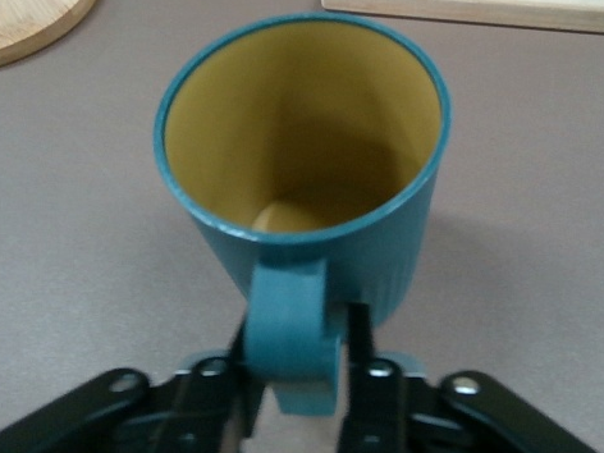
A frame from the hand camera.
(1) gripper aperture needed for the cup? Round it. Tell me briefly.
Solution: It measures about 7 centimetres.
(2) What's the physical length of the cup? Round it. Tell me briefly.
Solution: Probably 11 centimetres.
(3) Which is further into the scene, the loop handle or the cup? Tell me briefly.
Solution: My answer is the cup.
